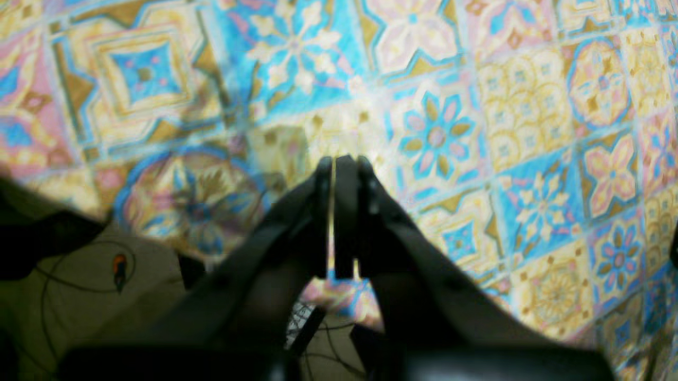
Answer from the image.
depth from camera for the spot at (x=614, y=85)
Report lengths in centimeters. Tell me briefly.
Around 26.9cm.
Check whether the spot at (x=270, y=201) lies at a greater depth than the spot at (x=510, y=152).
Nope.
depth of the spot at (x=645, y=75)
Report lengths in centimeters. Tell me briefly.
Maybe 28.0cm.
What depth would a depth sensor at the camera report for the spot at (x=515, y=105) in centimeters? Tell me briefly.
23.9cm.
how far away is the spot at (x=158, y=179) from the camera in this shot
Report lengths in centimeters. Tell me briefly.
The camera is 17.3cm from the spot at (x=158, y=179).
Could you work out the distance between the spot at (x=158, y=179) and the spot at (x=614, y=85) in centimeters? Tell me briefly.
Roughly 39.2cm.
